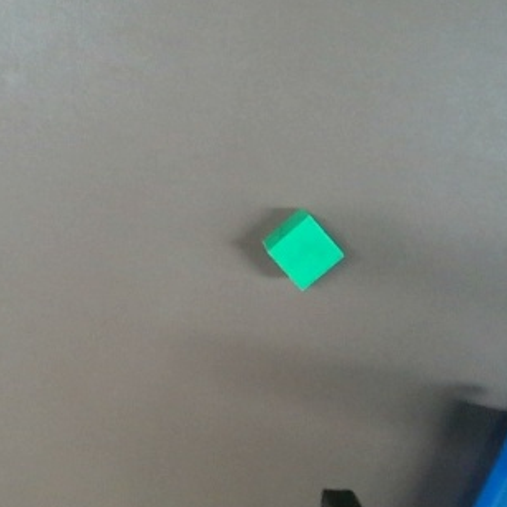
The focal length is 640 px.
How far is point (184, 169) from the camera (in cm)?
40.8
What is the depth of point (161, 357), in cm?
43.9
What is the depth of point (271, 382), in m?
0.44
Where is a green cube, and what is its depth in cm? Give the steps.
Location: (303, 248)
Edge pixels: (280, 224), (324, 274)
Apparent size = √((324 - 280)² + (274 - 224)²) = 67 px
Real size ≈ 4.1 cm
Distance = focal length × real size / apparent size = 640 × 4.1 / 67 = 39.2 cm
